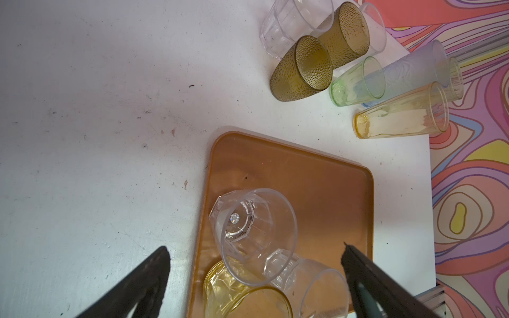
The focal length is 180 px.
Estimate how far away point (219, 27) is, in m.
0.269
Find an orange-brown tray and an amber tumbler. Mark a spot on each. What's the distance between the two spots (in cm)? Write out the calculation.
Orange-brown tray: pixel (326, 186), depth ≈ 34.8 cm
Amber tumbler: pixel (301, 76), depth ≈ 23.8 cm
Gap in the image plane ≈ 17.2 cm
Depth gap = 34.8 - 23.8 = 11.0 cm
Distance = √(gap in the image plane² + depth gap²) = √(17.2² + 11.0²) = 20.4 cm
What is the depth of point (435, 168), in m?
0.645
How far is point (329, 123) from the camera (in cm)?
37.4
